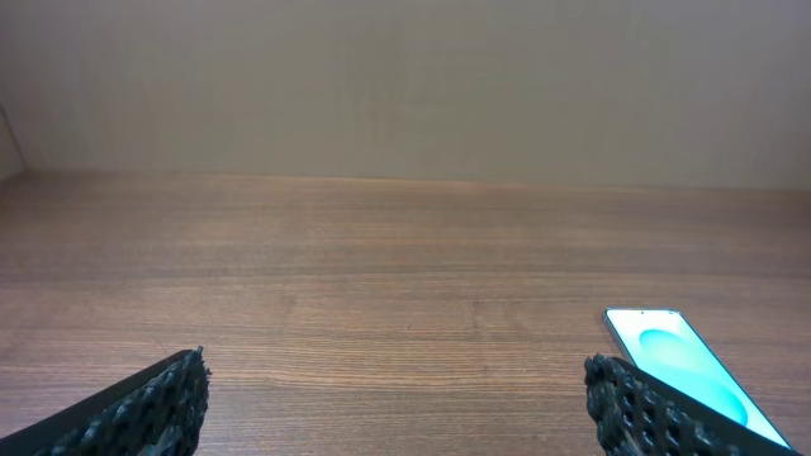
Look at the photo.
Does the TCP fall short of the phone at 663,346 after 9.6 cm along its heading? yep
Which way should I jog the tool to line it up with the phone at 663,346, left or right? Right, as far as I can tell.
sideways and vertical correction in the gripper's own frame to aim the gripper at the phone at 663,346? You'd move 21.2 cm right and 16.3 cm down.
